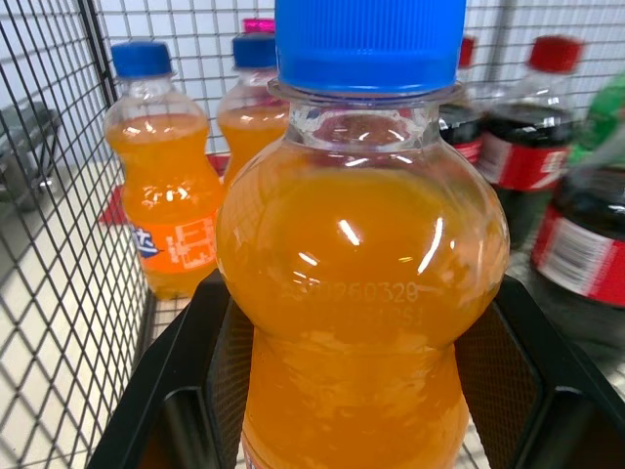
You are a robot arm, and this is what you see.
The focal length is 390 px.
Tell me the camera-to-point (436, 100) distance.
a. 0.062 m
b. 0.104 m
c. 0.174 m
a

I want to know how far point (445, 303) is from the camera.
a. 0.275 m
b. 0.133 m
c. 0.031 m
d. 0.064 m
d

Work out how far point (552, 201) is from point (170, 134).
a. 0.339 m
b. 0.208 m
b

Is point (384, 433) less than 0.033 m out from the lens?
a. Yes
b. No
b

